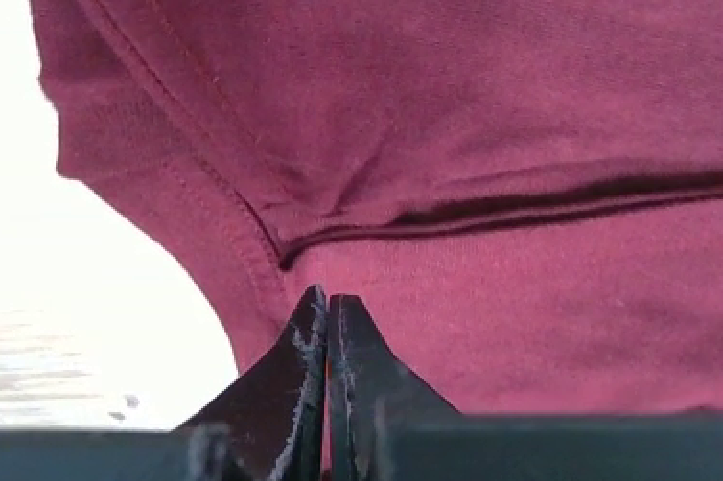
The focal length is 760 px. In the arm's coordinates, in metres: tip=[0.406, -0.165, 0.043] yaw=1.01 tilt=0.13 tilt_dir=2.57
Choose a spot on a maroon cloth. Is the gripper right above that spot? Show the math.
Maroon cloth: at (545, 52)
Going straight down, the gripper lands at: (332, 230)
Gap right in the image ~ 0.038 m
Gap up in the image ~ 0.044 m
Image right, in the arm's axes = (cos(yaw), sin(yaw)) = (cos(1.01), sin(1.01)) = (0.532, 0.847)
Image up, in the arm's axes = (-sin(yaw), cos(yaw)) = (-0.847, 0.532)
Move = gap right * image right + gap up * image up = 0.038 * (0.532, 0.847) + 0.044 * (-0.847, 0.532) = (-0.017, 0.056) m
Goal = tip + move = (0.406, -0.165) + (-0.017, 0.056) = (0.389, -0.109) m
Distance to move = sqrt((-0.017)**2 + 0.056**2) = 0.059 m
Lined up (within 0.02 m)? 0.059 >= 0.02, so no
